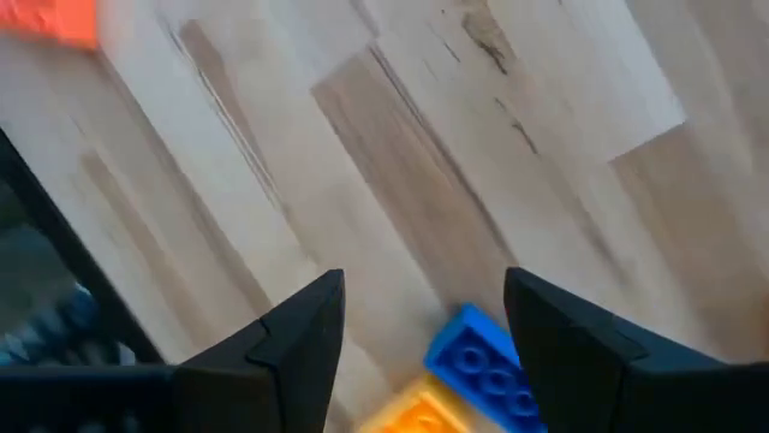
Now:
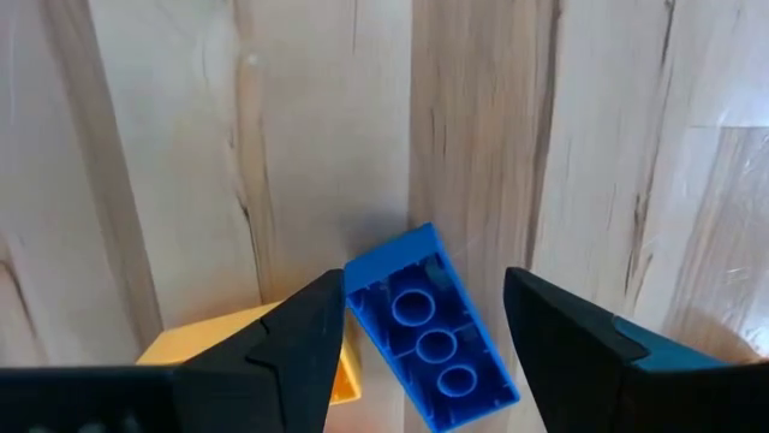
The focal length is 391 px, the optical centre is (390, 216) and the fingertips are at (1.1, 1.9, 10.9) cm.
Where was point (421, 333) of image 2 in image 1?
[485, 376]
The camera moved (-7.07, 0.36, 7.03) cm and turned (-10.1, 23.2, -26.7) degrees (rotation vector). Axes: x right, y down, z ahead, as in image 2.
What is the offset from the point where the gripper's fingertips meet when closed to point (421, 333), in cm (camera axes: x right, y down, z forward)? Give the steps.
In image 1: (485, 376)
Lens distortion: small
With the camera's turn undone = (485, 376) rotated by (10.1, -23.2, 26.7) degrees = (265, 292)
Parallax in x = 265 - 421 = -156 px
Pixels from centre = 265 - 390 = -125 px
Depth = (focal length * move right - pixels from centre * move ahead) / parallax = (391 * (-7.07) - (-125) * 7.03) / (-156) = (-2764.37 - (-878.75)) / (-156) = -1885.62 / (-156) = 12.1 cm
Right of the camera = (x - centre x) * depth / focal length = (421 - 390) * 12.1 / 391 = 1.0 cm
Down from the camera = (y - centre y) * depth / focal length = (333 - 216) * 12.1 / 391 = 3.6 cm
From the fingertips = (right, down, depth) - fingertips = (1.0, 3.6, 12.1) - (1.1, 1.9, 10.9) = (-0.1, 1.7, 1.2) cm
Would closing now pinch that exact spot? no
